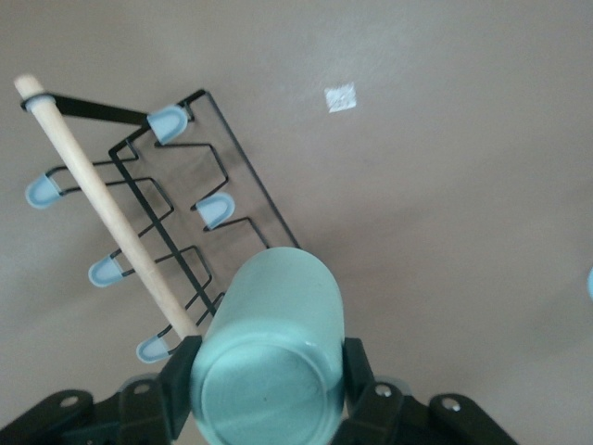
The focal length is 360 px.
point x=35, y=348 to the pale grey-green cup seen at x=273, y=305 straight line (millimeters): 477
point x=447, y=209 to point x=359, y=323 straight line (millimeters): 164
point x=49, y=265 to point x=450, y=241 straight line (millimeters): 479
